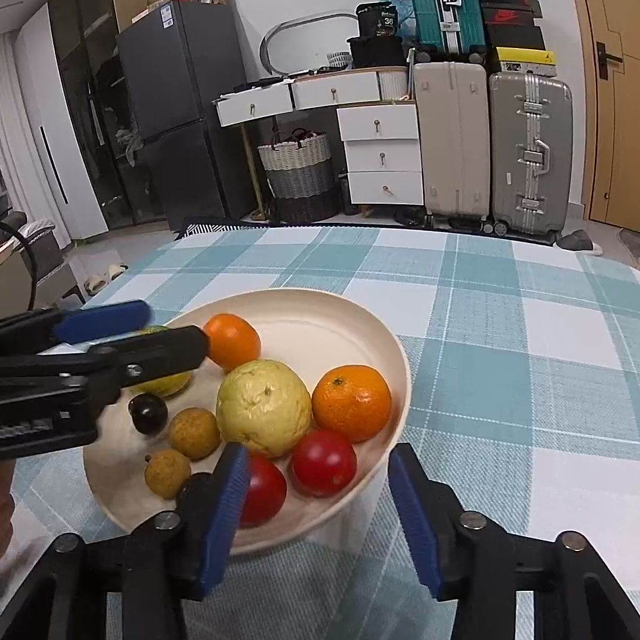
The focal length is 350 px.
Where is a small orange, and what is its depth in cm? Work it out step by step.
Pixel: (352, 400)
Endpoints: (318, 383), (389, 418)
Size in pixels = √((389 − 318)² + (418 − 383)²) = 79 px
Real size ≈ 4.2 cm
Distance from the camera = focal length × real size ÷ size in pixels = 350 × 4.2 ÷ 79 = 18.6 cm
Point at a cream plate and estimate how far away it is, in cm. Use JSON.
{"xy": [309, 330], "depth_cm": 27.7}
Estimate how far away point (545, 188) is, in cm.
120.1
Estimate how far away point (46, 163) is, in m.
2.25
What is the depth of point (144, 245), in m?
2.23
